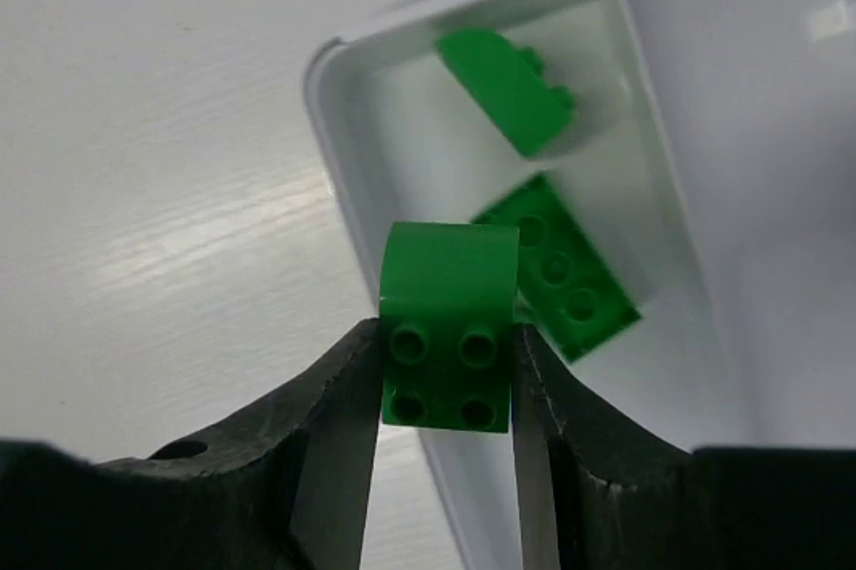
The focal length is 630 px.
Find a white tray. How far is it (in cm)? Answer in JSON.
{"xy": [762, 47], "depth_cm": 21.9}
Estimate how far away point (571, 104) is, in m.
0.201
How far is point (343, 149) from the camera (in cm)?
21.0
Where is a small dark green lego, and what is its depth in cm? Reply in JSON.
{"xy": [448, 287], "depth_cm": 13.6}
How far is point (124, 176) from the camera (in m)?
0.246
